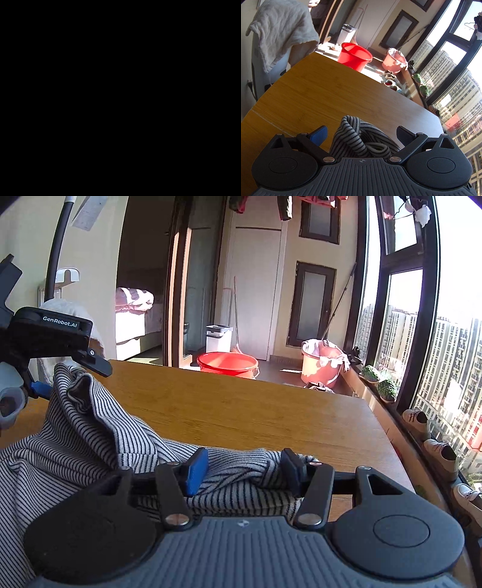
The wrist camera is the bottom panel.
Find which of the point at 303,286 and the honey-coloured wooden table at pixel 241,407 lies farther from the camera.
the point at 303,286
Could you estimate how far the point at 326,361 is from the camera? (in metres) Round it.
~1.73 metres
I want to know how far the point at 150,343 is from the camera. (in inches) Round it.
~90 inches
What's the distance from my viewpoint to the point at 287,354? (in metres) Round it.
~2.47 metres
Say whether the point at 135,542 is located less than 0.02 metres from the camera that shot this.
nope
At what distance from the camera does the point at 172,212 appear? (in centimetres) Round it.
~117 centimetres
